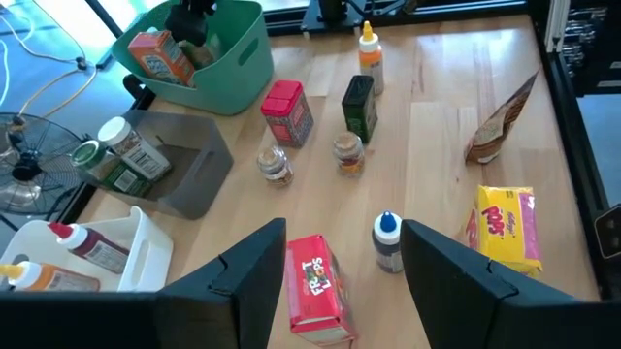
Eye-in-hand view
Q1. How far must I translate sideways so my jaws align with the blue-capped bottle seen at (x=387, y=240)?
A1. 5.8 cm to the right.

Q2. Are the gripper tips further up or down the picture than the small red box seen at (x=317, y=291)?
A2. Up.

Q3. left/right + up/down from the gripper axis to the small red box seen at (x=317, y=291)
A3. 0.7 cm to the left, then 11.1 cm down.

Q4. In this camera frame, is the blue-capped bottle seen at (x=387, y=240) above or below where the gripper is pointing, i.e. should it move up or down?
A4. Down.

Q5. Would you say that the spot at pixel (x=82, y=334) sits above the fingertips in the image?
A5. No.

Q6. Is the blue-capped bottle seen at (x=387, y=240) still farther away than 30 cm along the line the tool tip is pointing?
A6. No.

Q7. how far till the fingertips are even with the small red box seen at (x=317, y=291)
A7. 10.3 cm.

